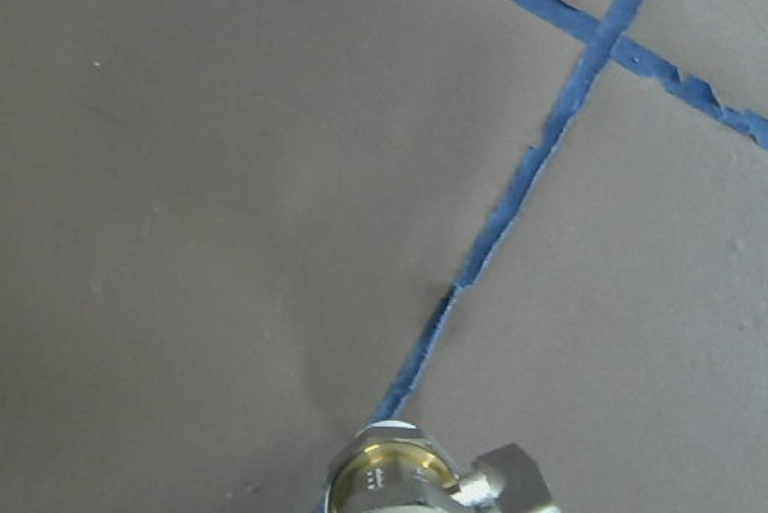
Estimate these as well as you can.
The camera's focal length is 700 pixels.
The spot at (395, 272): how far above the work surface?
0 mm

